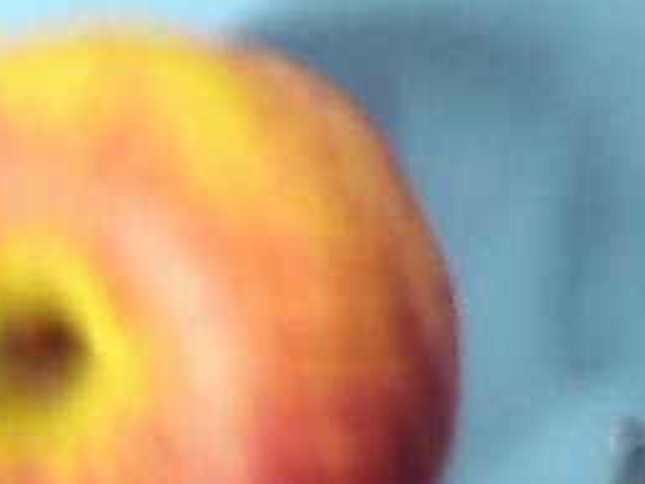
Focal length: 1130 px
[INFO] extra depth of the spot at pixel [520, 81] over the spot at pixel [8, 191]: 0.06 metres
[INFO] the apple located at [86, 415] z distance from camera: 0.09 metres
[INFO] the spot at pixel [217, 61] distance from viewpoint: 0.09 metres
